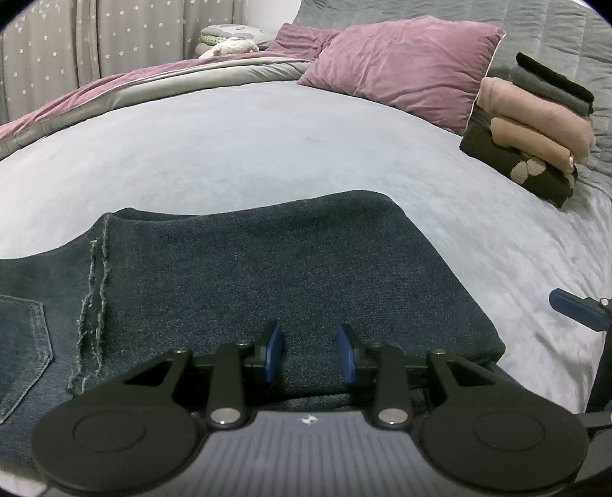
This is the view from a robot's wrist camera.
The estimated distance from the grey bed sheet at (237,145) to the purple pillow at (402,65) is 549 mm.
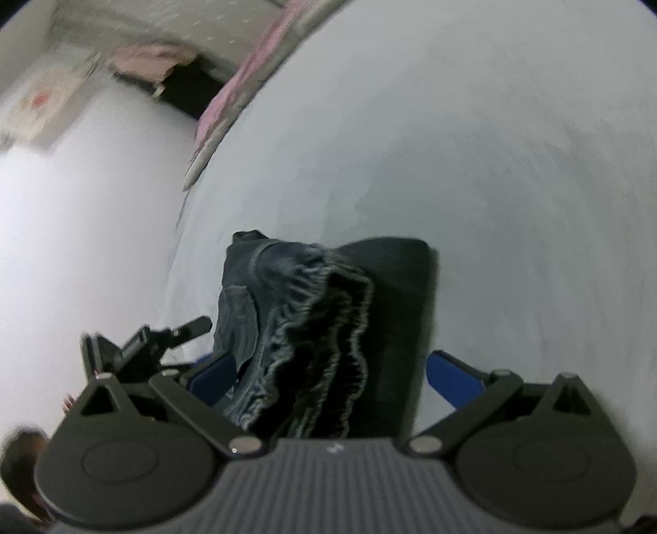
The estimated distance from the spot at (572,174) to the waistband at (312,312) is 182 mm.
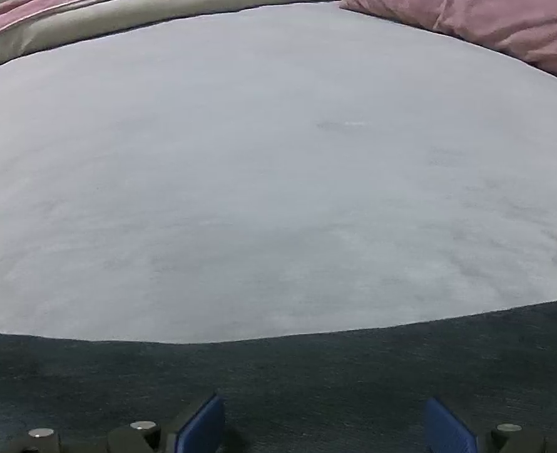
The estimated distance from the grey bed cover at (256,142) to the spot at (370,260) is 164 mm.
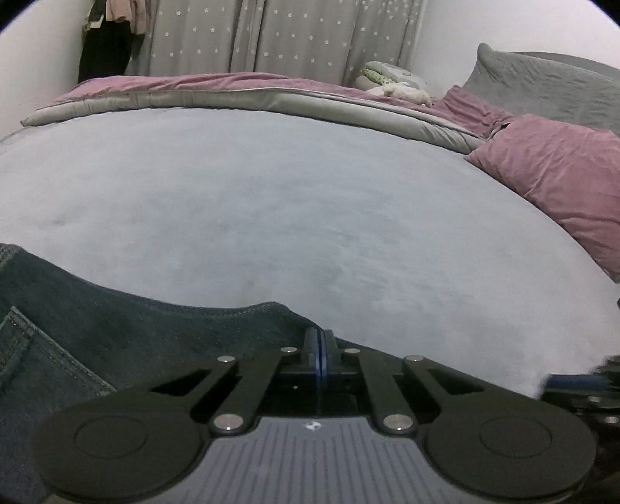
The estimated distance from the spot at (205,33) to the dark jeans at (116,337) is 2345 mm.
